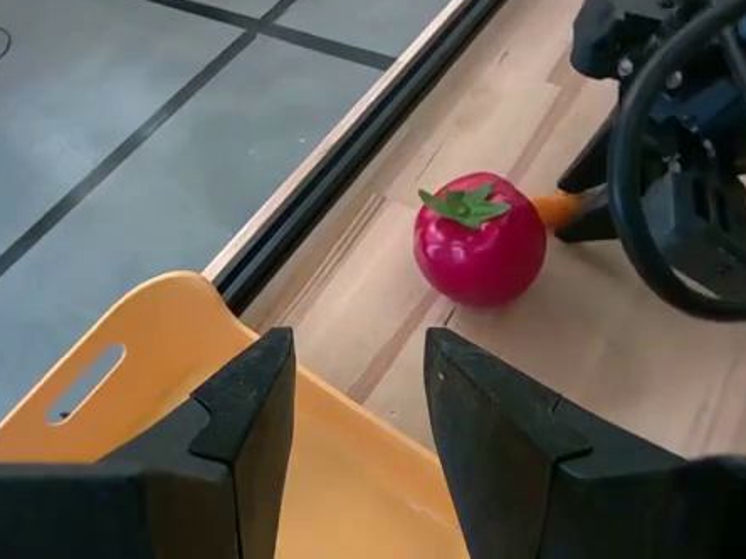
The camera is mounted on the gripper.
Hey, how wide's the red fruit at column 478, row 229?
6.3 centimetres
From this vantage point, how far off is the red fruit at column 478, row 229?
26.3 centimetres
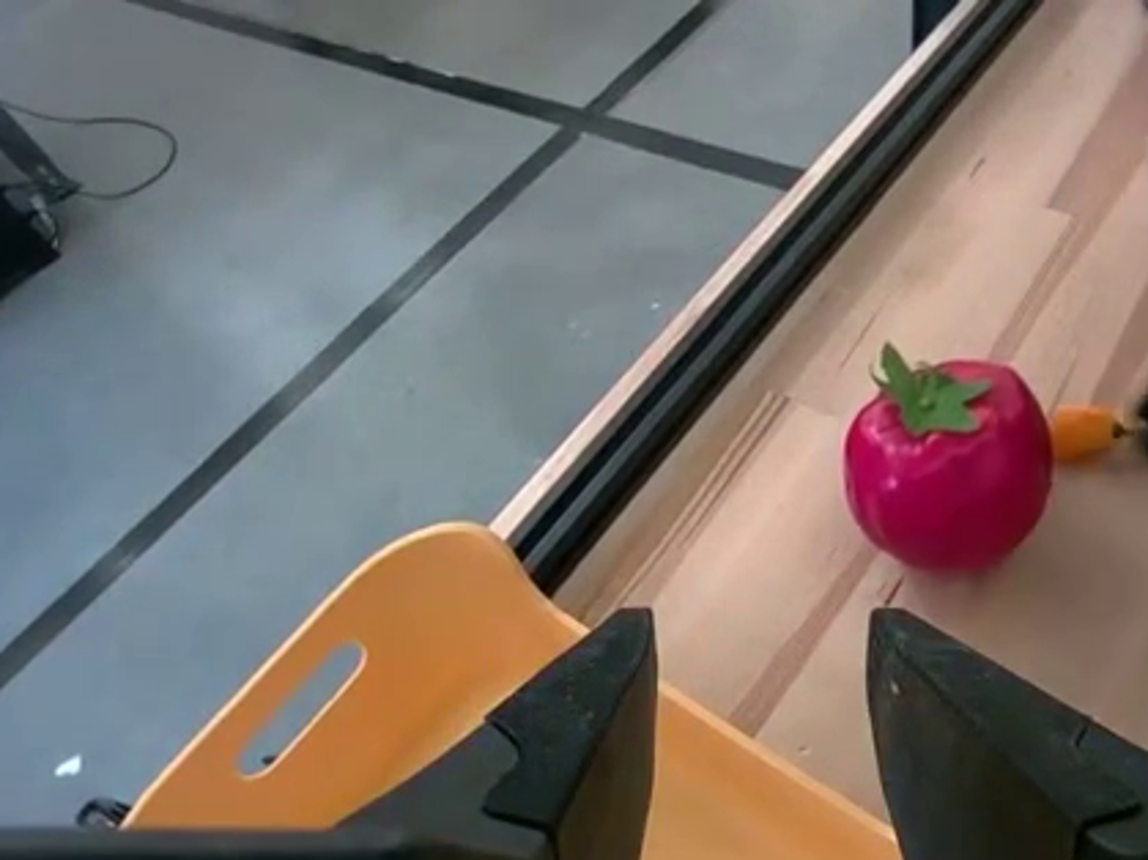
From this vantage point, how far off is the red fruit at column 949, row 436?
26.3 centimetres
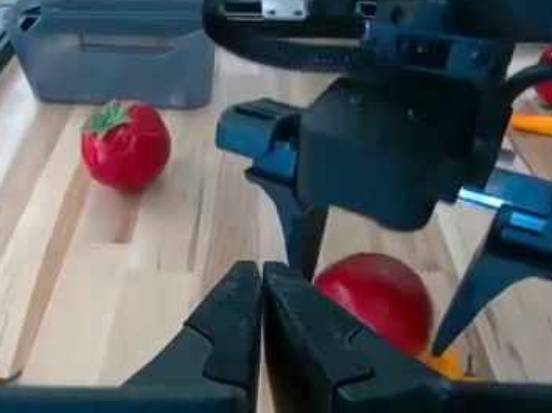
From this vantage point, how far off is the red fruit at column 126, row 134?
36.0 centimetres
